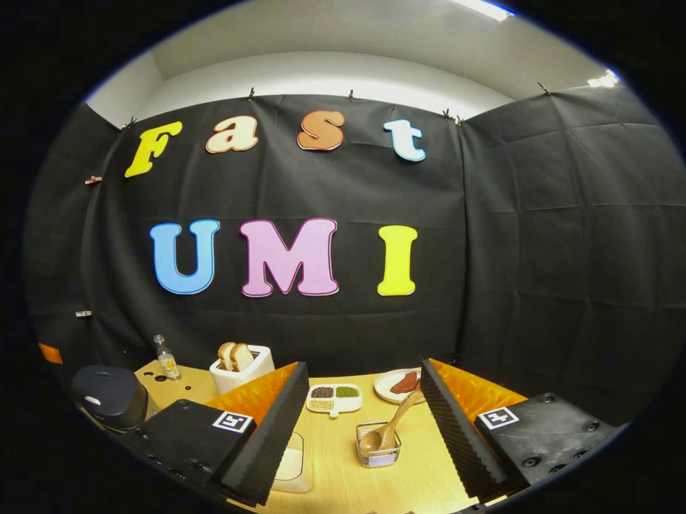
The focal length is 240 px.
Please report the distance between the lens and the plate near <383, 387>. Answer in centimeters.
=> That's 60.0 centimeters.
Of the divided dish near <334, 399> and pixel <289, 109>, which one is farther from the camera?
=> pixel <289, 109>
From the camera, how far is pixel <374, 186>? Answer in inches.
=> About 36.6 inches from the camera.
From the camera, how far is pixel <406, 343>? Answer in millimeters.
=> Close to 914 millimeters.
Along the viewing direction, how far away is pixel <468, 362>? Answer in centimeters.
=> Depth: 87.5 centimeters.
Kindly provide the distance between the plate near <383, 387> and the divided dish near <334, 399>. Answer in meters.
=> Straight line: 0.160 meters.
